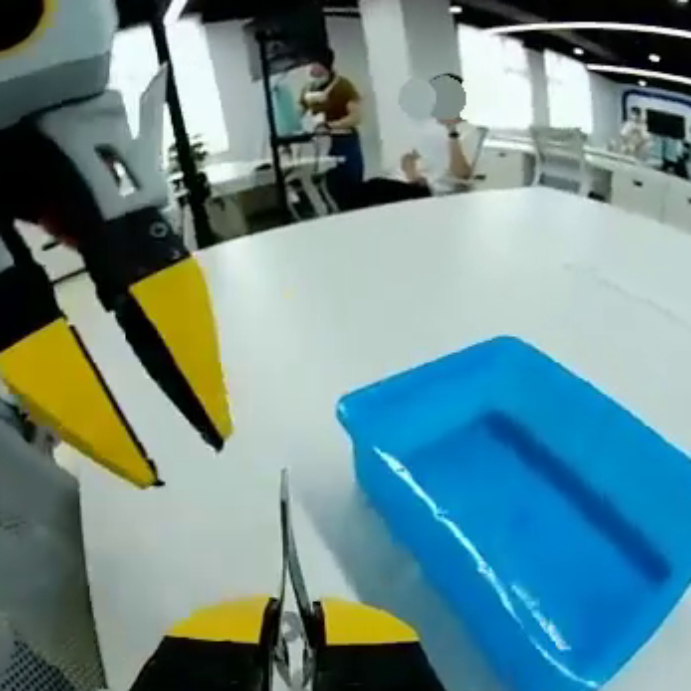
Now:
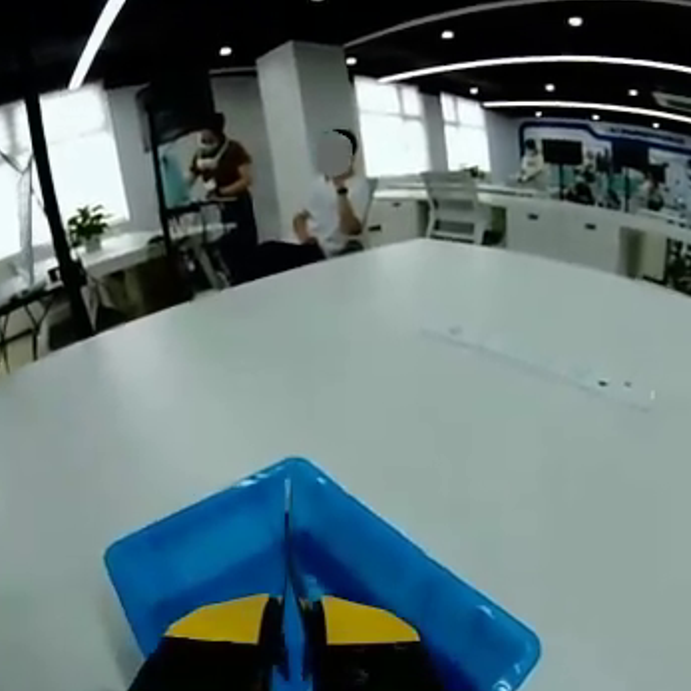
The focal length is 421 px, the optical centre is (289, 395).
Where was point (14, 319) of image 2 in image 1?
hidden
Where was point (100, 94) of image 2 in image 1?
[199, 27]
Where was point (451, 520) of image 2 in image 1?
hidden
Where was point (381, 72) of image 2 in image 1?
[486, 23]
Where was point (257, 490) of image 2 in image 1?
[471, 362]
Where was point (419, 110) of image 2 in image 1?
[523, 65]
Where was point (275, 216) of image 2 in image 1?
[378, 156]
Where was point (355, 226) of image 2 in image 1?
[464, 170]
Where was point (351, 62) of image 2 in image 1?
[456, 11]
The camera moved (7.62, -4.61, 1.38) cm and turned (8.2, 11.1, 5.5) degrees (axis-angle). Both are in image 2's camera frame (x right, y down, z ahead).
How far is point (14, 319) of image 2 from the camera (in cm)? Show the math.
In image 1: hidden, so can't triangulate
Depth ≈ 339.0 cm
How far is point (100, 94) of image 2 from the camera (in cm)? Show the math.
In image 1: (199, 27)
Lens distortion: too large to triangulate
Depth ≈ 312.9 cm
